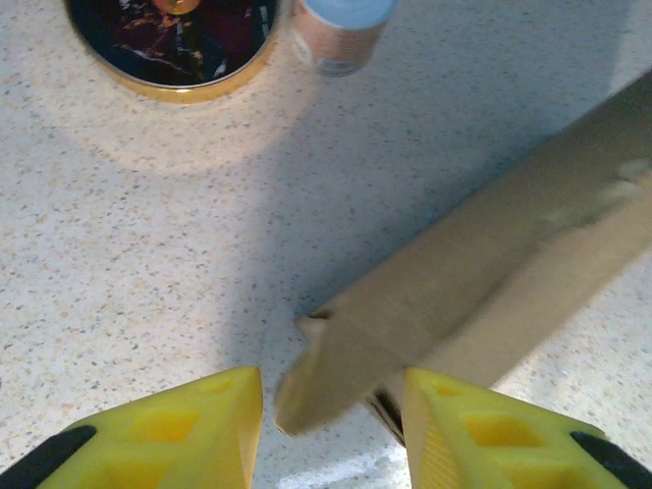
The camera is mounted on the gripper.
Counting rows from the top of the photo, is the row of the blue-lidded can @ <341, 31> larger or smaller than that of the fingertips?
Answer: Smaller.
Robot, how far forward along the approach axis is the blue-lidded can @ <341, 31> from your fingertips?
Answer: Around 23.7 centimetres.
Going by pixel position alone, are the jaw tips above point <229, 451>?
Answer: Yes.
